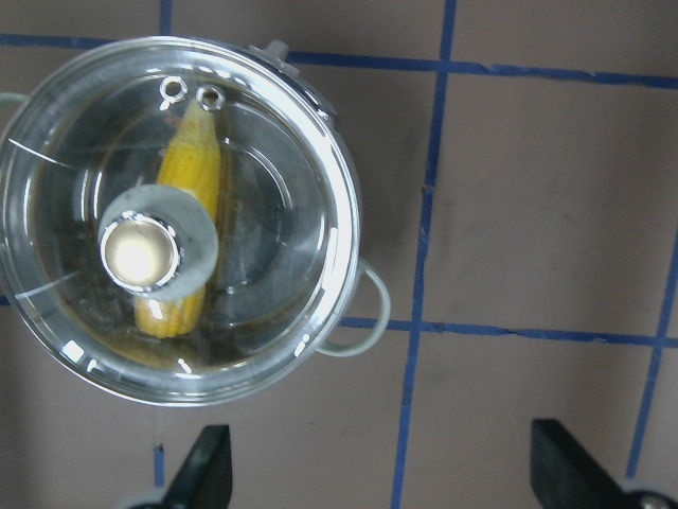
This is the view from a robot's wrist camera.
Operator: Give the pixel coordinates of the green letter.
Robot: Not visible.
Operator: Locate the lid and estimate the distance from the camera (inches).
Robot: (x=264, y=211), 16 inches
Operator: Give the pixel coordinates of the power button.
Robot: Not in frame.
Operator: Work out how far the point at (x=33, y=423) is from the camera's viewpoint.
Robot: About 20 inches.
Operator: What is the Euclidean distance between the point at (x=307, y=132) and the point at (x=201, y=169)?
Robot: About 4 inches.
